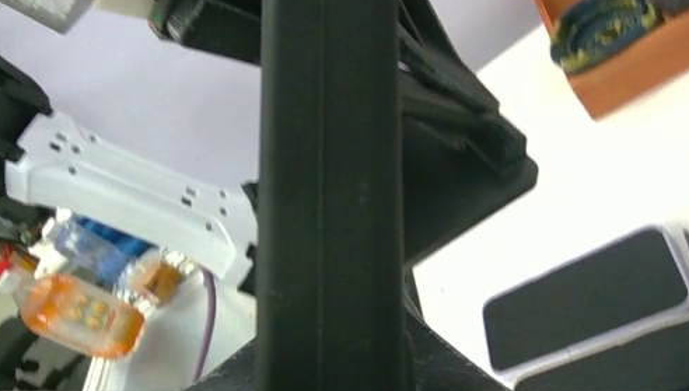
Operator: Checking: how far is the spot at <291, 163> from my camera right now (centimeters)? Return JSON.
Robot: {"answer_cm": 6.4}
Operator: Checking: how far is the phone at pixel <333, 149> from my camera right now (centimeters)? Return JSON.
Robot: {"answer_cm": 6.4}
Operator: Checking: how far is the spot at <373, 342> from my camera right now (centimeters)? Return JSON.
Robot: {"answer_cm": 5.9}
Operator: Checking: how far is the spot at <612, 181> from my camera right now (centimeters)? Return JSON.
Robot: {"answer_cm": 48.2}
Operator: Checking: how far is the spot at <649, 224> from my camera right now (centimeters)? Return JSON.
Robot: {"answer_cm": 43.4}
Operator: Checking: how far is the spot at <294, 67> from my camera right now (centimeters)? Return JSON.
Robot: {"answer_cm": 6.7}
